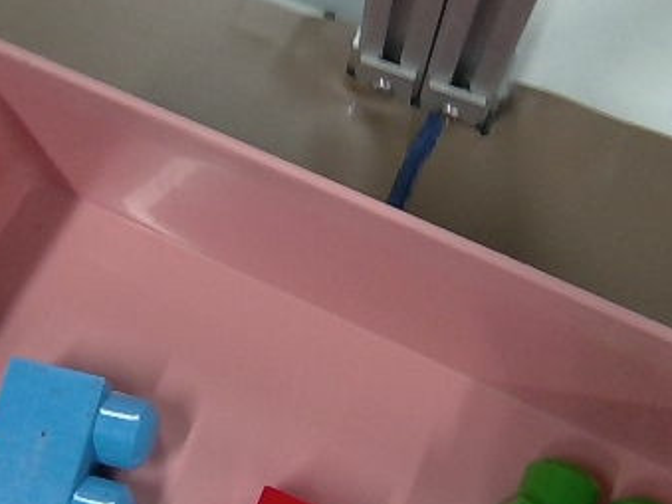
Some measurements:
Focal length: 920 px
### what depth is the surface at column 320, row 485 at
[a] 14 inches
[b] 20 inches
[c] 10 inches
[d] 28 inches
[a]

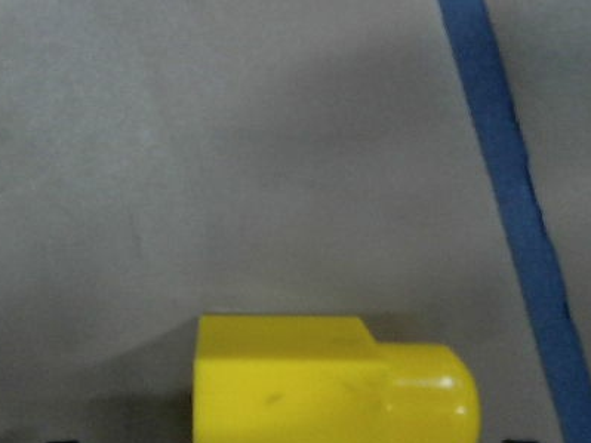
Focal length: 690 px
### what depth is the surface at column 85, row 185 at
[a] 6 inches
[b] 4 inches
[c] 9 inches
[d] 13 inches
[a]

